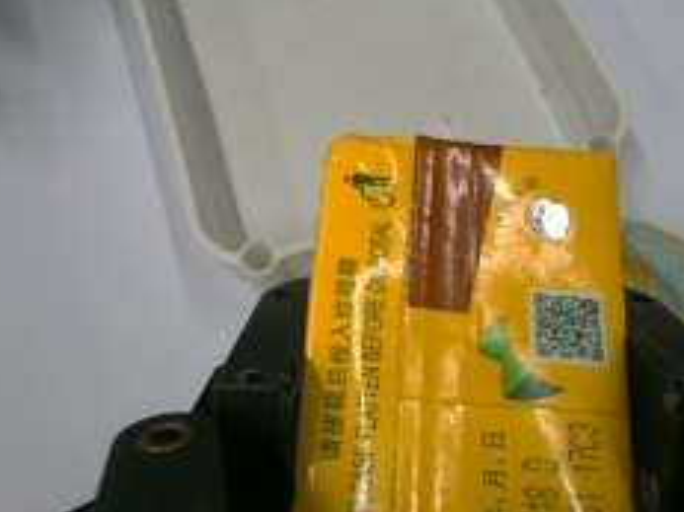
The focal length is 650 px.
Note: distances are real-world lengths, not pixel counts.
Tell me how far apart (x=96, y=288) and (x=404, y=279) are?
0.266 metres

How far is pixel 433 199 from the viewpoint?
0.080 meters

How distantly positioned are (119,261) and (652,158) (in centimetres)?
27.4

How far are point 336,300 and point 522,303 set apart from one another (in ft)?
0.073

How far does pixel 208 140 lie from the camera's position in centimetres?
33.2

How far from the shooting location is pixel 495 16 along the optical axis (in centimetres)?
36.1

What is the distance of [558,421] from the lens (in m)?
0.070

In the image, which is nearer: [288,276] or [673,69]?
[288,276]

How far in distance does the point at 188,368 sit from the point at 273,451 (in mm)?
237

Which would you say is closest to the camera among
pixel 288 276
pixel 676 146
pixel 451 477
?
pixel 451 477

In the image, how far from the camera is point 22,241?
32.4cm

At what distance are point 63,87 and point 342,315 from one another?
1.093 feet

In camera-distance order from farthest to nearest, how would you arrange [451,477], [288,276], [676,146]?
[676,146] → [288,276] → [451,477]

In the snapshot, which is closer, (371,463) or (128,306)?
(371,463)

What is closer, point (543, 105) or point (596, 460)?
point (596, 460)

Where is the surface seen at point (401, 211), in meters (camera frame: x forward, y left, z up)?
(0.080, -0.007, 0.005)

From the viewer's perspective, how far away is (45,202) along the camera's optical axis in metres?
0.331

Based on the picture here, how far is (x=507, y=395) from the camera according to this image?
2.80 inches

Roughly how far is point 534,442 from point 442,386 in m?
0.012

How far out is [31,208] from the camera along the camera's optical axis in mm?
330

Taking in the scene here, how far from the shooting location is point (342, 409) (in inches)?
2.82

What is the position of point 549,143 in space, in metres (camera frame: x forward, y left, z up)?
(0.327, -0.107, 0.058)

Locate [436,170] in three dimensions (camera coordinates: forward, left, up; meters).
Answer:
(0.081, -0.012, 0.011)
